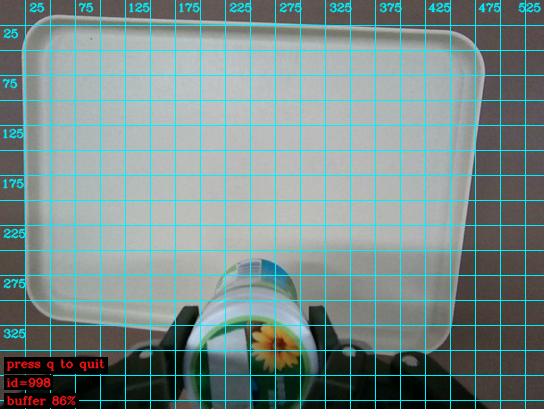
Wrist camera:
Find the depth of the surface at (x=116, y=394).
9 cm.
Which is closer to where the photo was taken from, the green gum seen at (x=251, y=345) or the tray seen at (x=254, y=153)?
The green gum.
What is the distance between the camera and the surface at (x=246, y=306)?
12 cm.
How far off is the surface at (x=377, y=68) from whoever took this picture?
27 cm.
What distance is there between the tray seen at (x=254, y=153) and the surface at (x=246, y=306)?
18 cm.
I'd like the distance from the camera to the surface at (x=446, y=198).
27 cm.
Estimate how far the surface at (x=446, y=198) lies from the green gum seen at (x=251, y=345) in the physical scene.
22 cm.
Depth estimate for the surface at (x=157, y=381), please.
9 cm.
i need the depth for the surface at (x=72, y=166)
30 cm.
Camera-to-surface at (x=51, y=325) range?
31 cm.
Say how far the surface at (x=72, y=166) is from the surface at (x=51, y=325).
16 cm.
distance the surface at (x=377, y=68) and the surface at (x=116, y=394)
28 cm.
